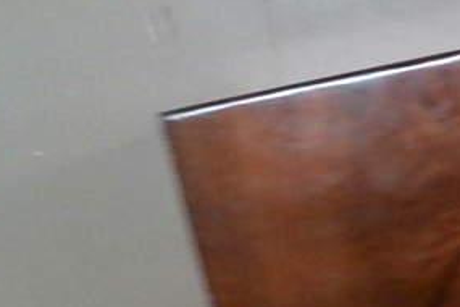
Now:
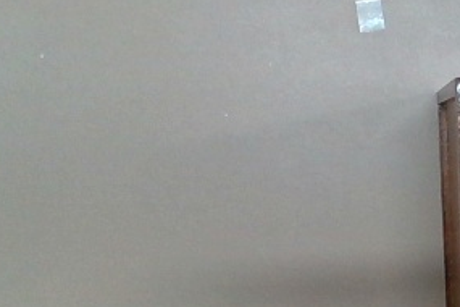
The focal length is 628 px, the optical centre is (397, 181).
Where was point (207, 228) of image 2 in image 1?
[47, 268]
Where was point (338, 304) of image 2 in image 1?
out of view
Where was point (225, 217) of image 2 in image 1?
[61, 254]
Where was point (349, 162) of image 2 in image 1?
[172, 180]
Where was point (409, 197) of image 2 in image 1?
hidden
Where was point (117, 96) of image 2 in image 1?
out of view
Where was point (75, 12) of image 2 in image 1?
out of view
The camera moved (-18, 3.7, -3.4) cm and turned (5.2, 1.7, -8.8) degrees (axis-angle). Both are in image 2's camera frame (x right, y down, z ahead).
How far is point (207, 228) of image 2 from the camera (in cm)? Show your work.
Match in image 1: (47, 268)
Lens distortion: small
Without the rotation = (47, 268) rotated by (-5.2, -1.7, 8.8) degrees = (3, 271)
Shift in x = 3 - 207 = -204 px
Pixels from centre = 3 - 397 = -394 px
Depth = (focal length * move right - pixels from centre * move ahead) / shift = (628 * (-18) - (-394) * (-3.4)) / (-204) = (-11304 - 1339.6) / (-204) = -12643.6 / (-204) = 62.0 cm
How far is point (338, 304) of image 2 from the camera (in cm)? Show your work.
Match in image 1: out of view, so can't triangulate
Depth ≈ 61.9 cm
